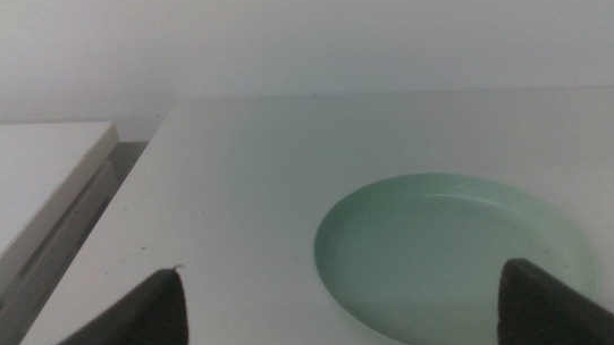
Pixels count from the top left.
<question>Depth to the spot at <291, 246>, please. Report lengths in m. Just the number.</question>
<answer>0.394</answer>
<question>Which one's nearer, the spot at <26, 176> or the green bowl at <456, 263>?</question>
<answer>green bowl at <456, 263></answer>
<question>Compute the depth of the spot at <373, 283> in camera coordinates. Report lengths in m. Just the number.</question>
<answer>0.354</answer>
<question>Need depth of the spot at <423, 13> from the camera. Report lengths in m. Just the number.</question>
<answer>0.572</answer>
